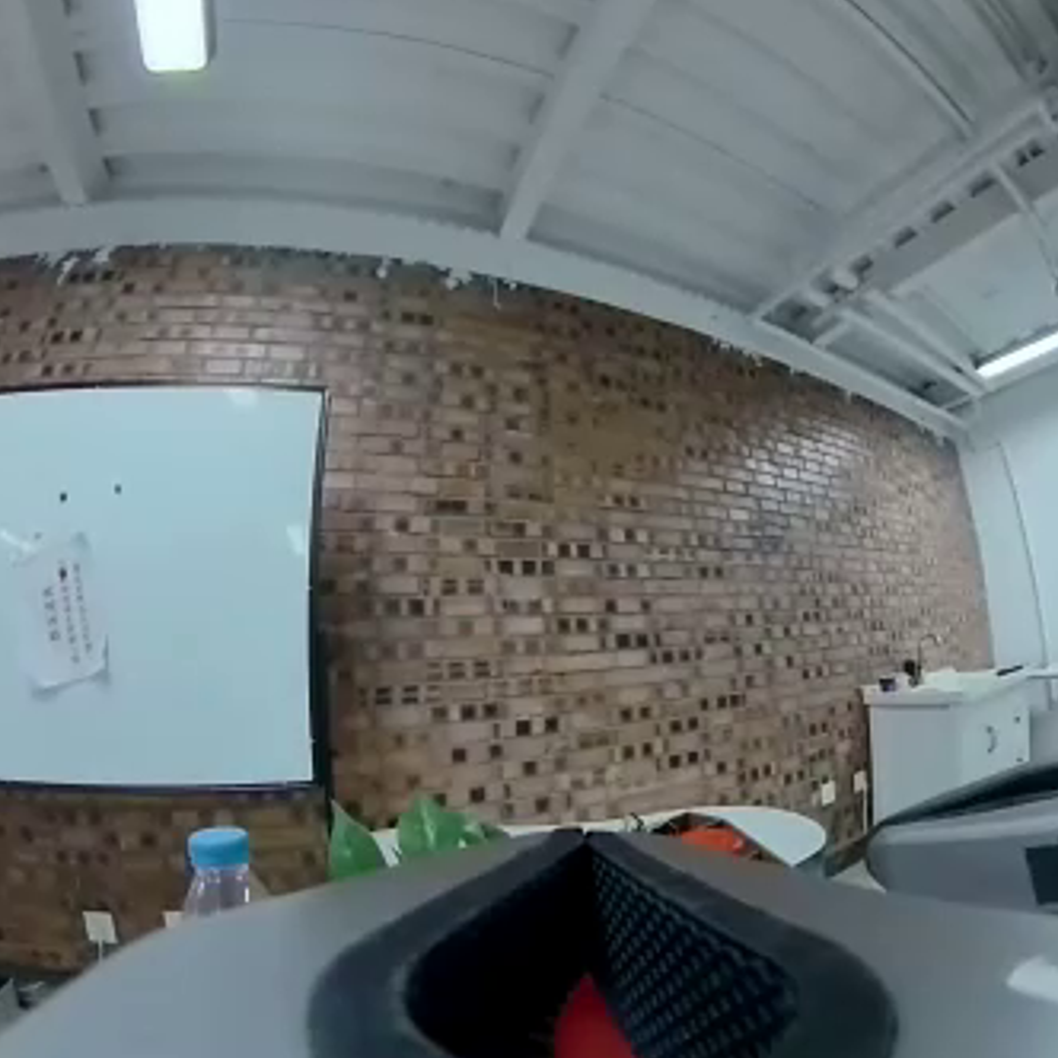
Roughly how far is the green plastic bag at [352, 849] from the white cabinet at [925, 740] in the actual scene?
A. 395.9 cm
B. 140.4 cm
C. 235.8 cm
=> C
